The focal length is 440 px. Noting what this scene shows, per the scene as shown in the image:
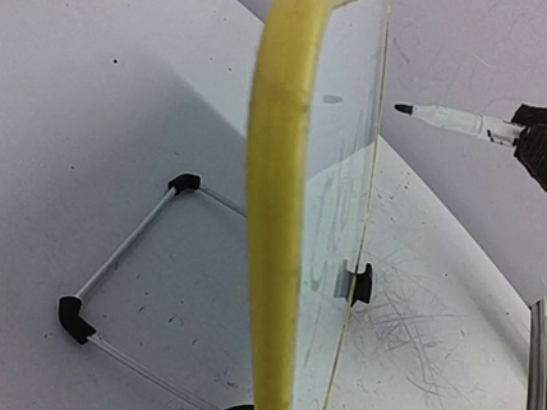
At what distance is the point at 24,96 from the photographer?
0.279m

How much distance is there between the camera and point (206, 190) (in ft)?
1.080

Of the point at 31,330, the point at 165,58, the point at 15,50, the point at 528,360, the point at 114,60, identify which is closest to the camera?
the point at 31,330

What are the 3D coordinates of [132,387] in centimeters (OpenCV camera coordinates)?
(-7.2, 9.1, 19.8)

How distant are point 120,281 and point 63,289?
3.5 centimetres

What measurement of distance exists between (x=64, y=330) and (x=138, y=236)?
0.083 m

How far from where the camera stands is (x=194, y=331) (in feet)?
0.797

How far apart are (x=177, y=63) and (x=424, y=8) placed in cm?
38.5

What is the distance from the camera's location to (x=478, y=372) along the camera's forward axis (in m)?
0.386

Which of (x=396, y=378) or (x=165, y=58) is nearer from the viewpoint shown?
(x=396, y=378)

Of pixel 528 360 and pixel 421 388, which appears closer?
pixel 421 388

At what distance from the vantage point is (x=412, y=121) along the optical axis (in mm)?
634

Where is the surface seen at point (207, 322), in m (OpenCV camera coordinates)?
(-0.040, 0.070, 0.253)

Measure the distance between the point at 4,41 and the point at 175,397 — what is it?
311mm

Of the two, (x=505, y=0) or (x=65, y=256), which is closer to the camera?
(x=65, y=256)

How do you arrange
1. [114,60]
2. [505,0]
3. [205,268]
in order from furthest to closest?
[505,0], [114,60], [205,268]

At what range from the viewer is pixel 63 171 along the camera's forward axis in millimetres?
260

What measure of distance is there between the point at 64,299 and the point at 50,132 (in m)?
0.130

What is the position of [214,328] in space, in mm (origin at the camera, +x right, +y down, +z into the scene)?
(-36, 74, 252)

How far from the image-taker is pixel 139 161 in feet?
1.011

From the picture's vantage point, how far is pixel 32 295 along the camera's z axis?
0.648ft

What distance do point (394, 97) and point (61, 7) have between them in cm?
48.2

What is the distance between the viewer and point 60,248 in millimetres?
225
